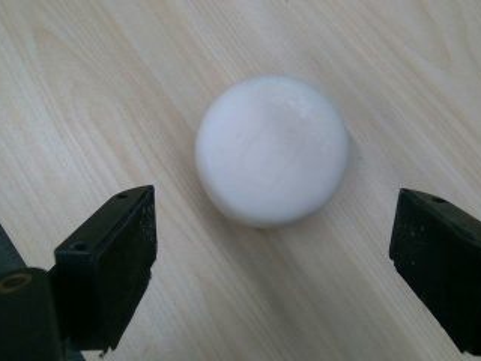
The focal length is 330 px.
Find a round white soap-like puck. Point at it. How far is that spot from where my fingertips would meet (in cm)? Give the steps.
Where the fingertips would meet: at (267, 199), depth ≈ 11.2 cm
Round white soap-like puck: at (271, 149), depth ≈ 13.1 cm
Forward = object depth − fingertip depth = 13.1 − 11.2 = 1.9 cm
Right of the fingertips ≈ 0.3 cm
Down from the fingertips ≈ -1.9 cm
Straight-line distance = √(forward² + right² + down²) = √(1.9² + 0.3² + (-1.9)²) = 2.7 cm
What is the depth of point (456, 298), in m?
0.07
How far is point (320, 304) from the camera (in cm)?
16.1
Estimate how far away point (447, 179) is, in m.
0.17
